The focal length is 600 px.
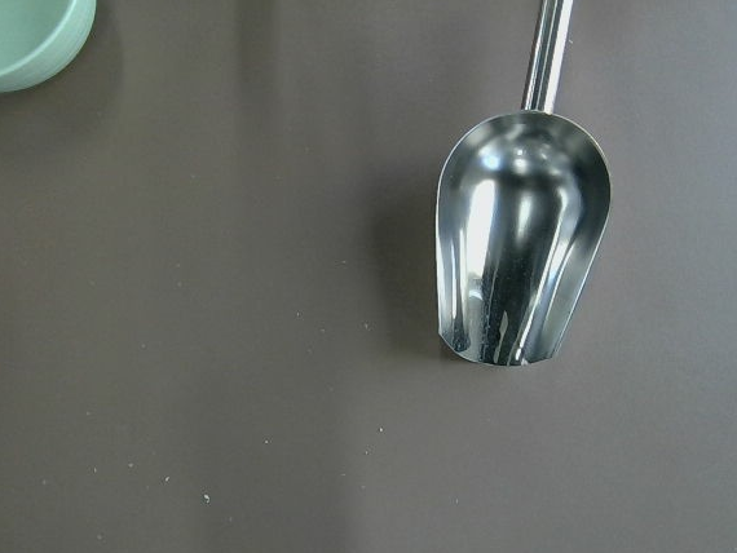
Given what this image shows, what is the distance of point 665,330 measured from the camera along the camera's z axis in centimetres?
35.3

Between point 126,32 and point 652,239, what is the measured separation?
0.364 meters

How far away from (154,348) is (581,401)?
0.861 ft

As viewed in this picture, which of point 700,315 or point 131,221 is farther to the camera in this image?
point 131,221

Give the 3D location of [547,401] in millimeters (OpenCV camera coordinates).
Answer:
(107, 75, 354)

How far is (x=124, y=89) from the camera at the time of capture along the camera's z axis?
397mm

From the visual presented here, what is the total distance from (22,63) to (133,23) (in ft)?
0.281

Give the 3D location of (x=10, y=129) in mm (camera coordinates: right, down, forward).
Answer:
(-235, -96, 400)

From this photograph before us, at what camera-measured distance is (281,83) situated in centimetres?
38.9

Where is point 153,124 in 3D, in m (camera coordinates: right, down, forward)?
(-0.139, -0.099, 0.392)

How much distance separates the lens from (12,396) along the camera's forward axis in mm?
380

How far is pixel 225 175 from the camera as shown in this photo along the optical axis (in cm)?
38.5

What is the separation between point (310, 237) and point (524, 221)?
5.14 inches

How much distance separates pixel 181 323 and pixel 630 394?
0.906 ft

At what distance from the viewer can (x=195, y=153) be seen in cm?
38.8

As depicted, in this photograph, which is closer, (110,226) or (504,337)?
(504,337)

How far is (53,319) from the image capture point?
1.257ft

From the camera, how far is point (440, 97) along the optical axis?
1.245 feet

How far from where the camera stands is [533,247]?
1.125 ft

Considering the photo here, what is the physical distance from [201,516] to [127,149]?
23.5 cm

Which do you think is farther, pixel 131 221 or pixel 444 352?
pixel 131 221
